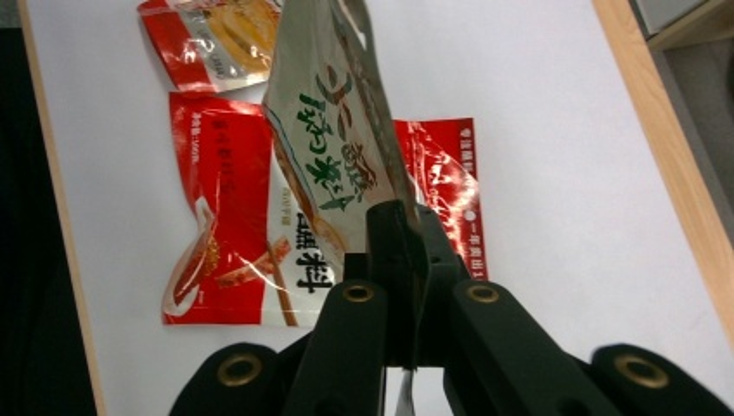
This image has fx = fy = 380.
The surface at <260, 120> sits 10.4 in from the camera.
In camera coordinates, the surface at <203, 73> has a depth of 9.9 in.
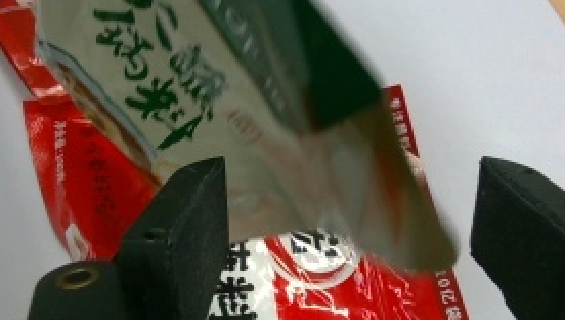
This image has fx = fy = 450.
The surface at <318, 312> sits 9.3 in from the camera.
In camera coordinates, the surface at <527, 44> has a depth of 14.2 in.
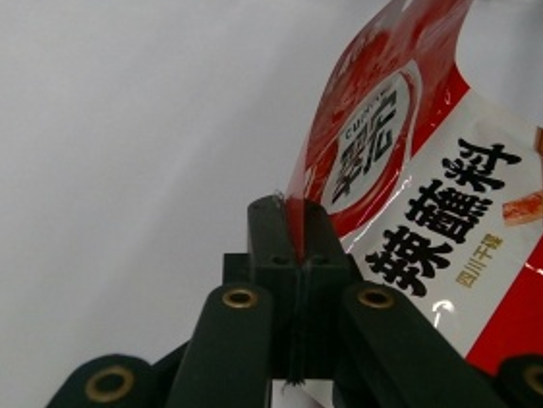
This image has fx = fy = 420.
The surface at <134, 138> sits 8.5 in from the camera.
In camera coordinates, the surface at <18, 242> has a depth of 7.2 in.
